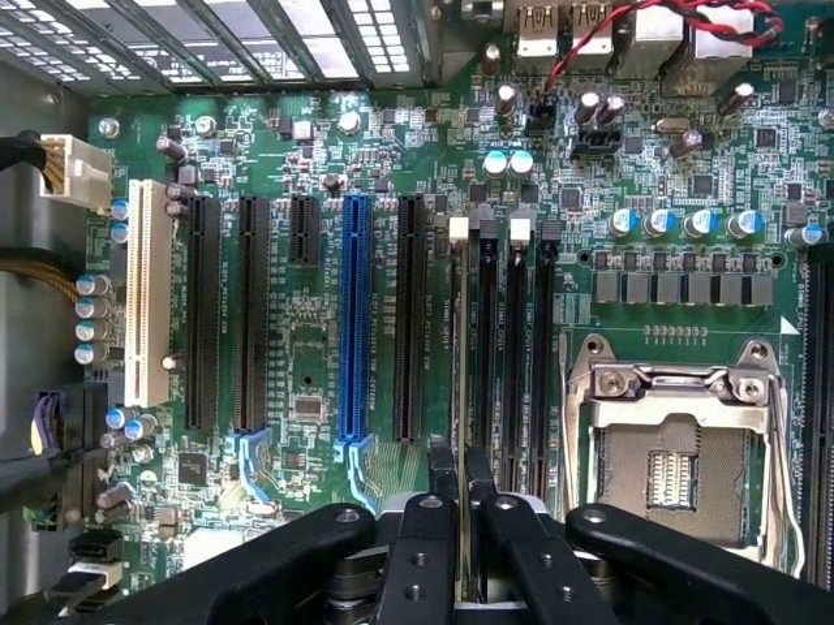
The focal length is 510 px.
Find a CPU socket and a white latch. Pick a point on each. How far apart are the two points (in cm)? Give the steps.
CPU socket: at (665, 456), depth ≈ 18.1 cm
White latch: at (459, 228), depth ≈ 17.6 cm
Difference across the image ≈ 10.9 cm
Depth difference = 18.1 - 17.6 = 0.5 cm
Total distance = √(difference across the image² + depth difference²) = √(10.9² + 0.5²) = 10.9 cm
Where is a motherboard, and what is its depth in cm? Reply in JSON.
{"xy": [313, 350], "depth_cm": 19.8}
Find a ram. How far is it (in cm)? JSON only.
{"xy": [461, 350], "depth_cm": 18.5}
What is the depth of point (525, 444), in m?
0.19
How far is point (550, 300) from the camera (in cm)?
18.4
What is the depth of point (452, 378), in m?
0.19
